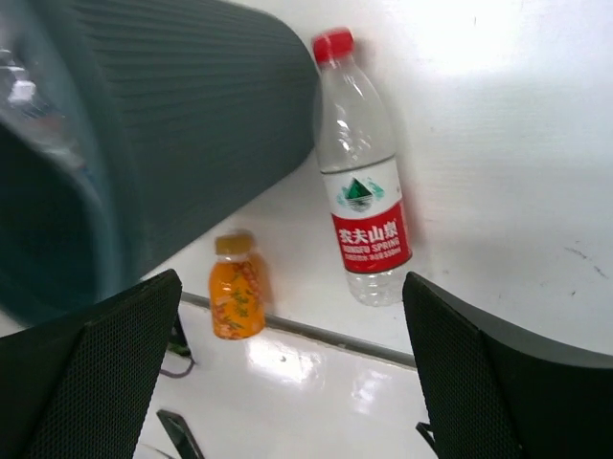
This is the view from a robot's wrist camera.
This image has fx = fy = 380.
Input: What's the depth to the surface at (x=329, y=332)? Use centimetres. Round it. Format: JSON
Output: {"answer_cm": 45}
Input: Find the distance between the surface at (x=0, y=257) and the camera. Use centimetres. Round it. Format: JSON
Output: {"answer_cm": 26}
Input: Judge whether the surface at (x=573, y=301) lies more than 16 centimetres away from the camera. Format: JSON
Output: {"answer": true}
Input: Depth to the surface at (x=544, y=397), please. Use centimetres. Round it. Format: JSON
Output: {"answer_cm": 6}
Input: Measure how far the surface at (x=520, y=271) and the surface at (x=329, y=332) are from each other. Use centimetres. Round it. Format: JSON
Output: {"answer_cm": 23}
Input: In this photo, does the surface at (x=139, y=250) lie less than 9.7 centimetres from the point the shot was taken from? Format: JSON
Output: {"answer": false}
